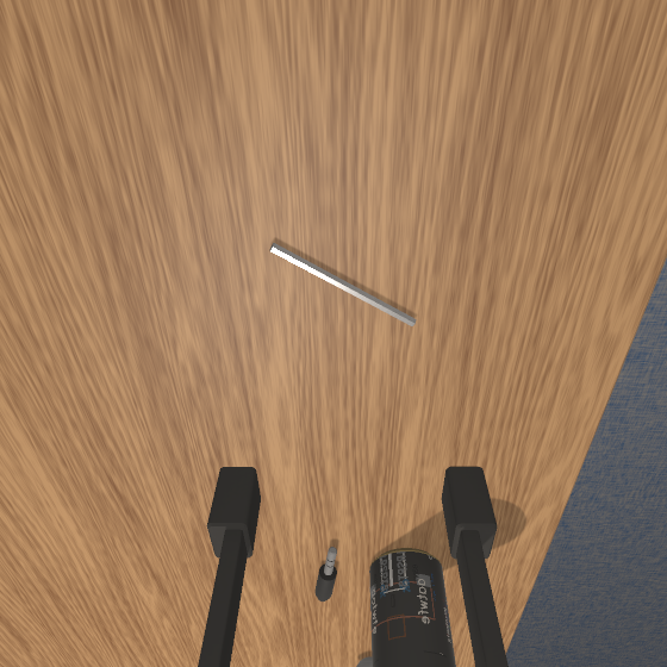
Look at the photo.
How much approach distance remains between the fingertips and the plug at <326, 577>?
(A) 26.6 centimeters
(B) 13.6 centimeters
(B) 13.6 centimeters

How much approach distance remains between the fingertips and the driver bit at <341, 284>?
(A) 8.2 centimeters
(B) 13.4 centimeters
(B) 13.4 centimeters

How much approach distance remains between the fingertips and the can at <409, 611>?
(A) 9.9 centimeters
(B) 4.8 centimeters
(A) 9.9 centimeters

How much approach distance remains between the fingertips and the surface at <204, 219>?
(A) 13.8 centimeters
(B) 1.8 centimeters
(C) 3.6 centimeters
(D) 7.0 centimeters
(A) 13.8 centimeters

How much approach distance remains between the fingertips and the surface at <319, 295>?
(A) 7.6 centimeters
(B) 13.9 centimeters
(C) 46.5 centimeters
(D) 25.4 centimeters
(B) 13.9 centimeters

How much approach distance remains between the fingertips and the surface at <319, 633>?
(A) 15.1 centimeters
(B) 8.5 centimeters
(A) 15.1 centimeters

